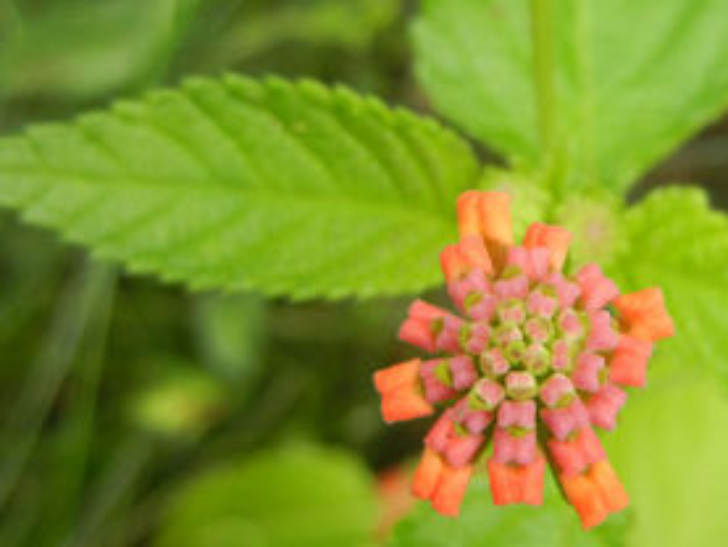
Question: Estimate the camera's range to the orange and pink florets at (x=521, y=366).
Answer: That's 12.9 centimetres.

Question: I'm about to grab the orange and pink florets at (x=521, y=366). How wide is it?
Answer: 2.5 centimetres, roughly.

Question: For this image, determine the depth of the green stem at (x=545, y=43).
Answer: 14.7 centimetres, roughly.

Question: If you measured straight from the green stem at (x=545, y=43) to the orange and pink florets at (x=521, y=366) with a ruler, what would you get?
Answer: I'd say 3.3 centimetres.

